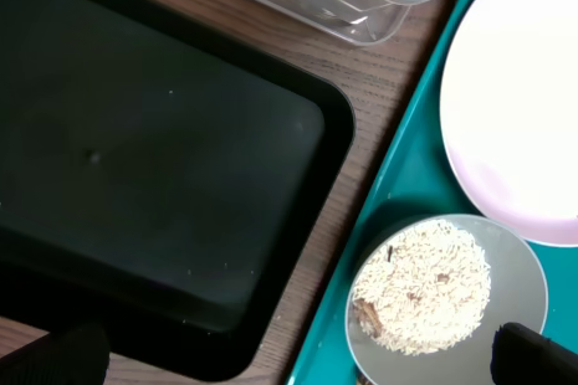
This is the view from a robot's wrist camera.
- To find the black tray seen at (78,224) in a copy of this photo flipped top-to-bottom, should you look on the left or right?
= left
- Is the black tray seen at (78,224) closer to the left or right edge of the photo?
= left
